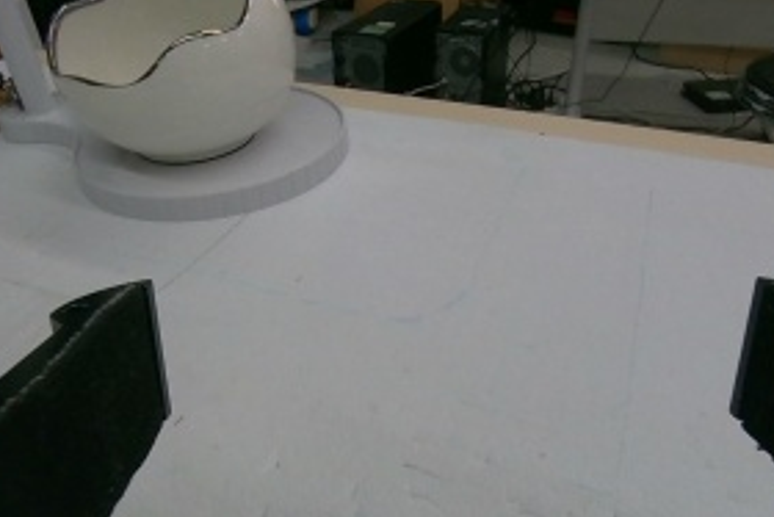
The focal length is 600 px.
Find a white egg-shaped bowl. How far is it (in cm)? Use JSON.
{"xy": [170, 51], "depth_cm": 28.2}
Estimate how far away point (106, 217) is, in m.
0.33
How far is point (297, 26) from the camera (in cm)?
286.3
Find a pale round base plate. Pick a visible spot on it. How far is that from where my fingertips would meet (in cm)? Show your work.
Where the fingertips would meet: at (430, 313), depth ≈ 11.2 cm
Pale round base plate: at (228, 186), depth ≈ 32.4 cm
Forward = object depth − fingertip depth = 32.4 − 11.2 = 21.2 cm
Right of the fingertips ≈ -9.2 cm
Down from the fingertips ≈ -5.6 cm
Total distance = √(forward² + right² + down²) = √(21.2² + (-9.2)² + (-5.6)²) = 23.8 cm
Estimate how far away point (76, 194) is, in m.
0.35
